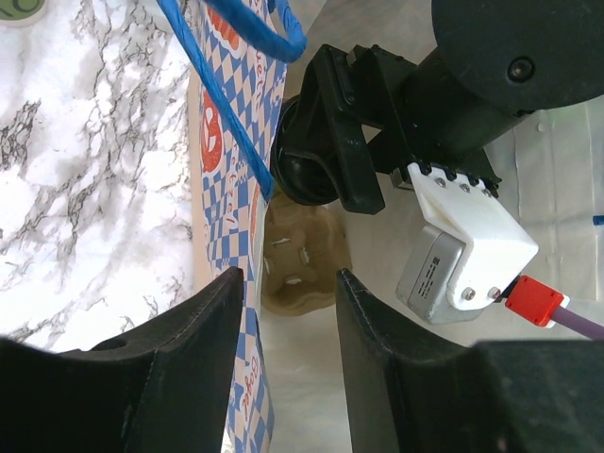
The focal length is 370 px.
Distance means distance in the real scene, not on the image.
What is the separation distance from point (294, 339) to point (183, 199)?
188 millimetres

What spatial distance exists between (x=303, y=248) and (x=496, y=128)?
255 millimetres

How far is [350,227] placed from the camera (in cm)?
41.6

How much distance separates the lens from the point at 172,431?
7.2 centimetres

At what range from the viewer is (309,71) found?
227 millimetres

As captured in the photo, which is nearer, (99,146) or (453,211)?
(453,211)

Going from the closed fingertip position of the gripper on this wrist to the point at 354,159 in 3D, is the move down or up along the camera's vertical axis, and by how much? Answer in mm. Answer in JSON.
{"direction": "up", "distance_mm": 55}

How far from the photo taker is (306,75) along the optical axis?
9.14 inches

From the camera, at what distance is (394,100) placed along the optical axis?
191 mm

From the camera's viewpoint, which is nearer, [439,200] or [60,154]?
[439,200]

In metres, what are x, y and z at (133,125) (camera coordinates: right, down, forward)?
(-0.171, -0.106, 0.367)

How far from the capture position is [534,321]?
17.0 centimetres

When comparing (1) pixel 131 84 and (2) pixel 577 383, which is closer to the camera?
(2) pixel 577 383

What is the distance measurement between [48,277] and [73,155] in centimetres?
11.6

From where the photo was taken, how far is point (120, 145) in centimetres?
36.1

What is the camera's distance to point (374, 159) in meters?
0.20

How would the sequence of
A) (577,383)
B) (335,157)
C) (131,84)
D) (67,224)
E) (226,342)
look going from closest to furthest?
(577,383) < (226,342) < (335,157) < (67,224) < (131,84)

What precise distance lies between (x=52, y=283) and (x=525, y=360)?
38.9 cm

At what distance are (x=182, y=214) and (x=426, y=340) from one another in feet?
1.09

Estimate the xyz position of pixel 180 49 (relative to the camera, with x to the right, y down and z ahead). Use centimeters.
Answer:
(-13.2, -19.3, 38.9)

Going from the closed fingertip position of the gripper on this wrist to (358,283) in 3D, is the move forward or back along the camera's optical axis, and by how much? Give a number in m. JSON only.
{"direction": "back", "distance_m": 0.024}

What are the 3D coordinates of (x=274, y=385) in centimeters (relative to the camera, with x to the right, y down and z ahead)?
(-3.2, 16.3, 38.8)

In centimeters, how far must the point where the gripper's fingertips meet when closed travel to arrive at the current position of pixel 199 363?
6.4

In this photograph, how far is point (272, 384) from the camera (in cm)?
38.8

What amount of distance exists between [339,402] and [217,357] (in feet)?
1.13

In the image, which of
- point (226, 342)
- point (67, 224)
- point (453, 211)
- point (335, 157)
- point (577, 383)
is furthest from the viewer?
point (67, 224)

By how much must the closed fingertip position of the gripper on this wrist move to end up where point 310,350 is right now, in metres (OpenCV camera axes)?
(0.013, 0.112, 0.255)
